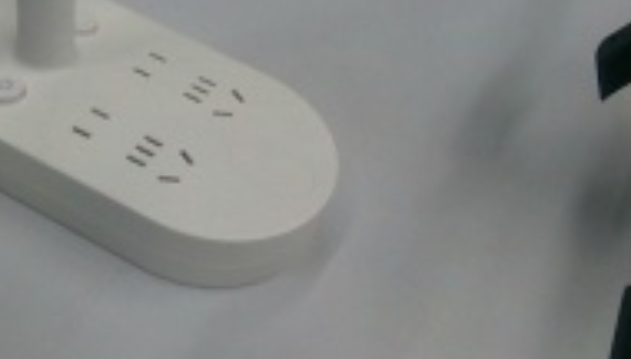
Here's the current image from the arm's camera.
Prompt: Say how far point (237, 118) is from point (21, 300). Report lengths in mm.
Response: I get 111 mm.

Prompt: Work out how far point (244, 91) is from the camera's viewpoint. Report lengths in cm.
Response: Point (244, 91) sits about 30.6 cm away.

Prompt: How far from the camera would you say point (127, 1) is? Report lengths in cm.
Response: The depth is 37.6 cm.

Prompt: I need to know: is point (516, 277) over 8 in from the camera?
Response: Yes

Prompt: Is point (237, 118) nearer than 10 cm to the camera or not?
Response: No

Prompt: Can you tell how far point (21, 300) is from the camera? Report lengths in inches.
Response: It's about 9.6 in away.

